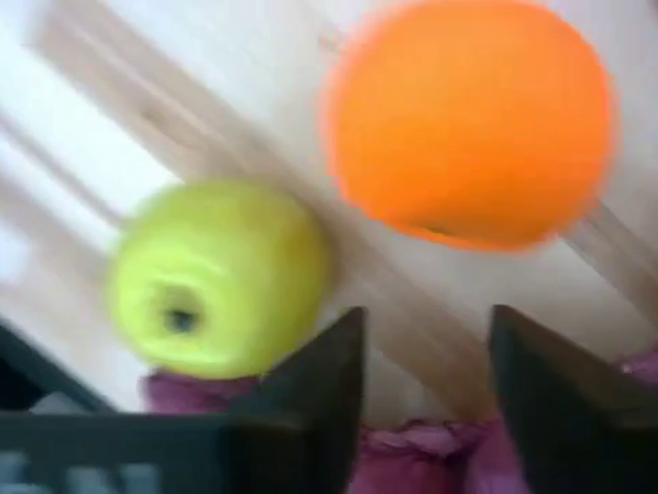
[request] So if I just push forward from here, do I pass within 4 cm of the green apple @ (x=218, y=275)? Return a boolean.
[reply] false
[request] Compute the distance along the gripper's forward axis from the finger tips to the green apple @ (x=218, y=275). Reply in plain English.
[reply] Along the gripper's pointing direction, the green apple @ (x=218, y=275) lies ahead of the fingertips by 24 mm.
